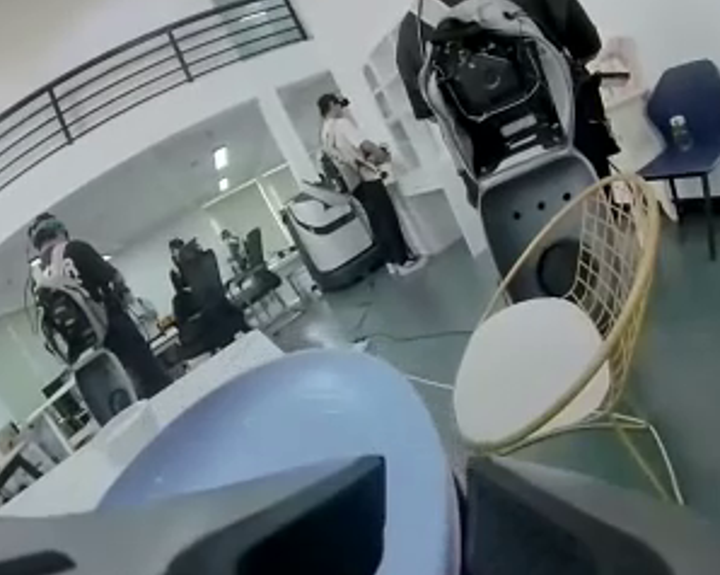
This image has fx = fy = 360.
- Figure out the depth difference between the surface at (184,247) and the closer surface at (308,431)
Options: 2.69 m | 1.52 m
- 2.69 m
- The surface at (402,274) closer than 1.5 m to the lens?
Options: No | Yes
- No
- what's the real distance the surface at (317,315) to the surface at (308,431)
Options: 0.40 m | 1.59 m | 3.16 m | 0.80 m
- 3.16 m
- camera distance: the surface at (711,320) less than the surface at (361,266)?
Options: Yes | No
- Yes
- quick q: the surface at (317,315) farther from cam than the surface at (288,138)?
Options: No | Yes
- No
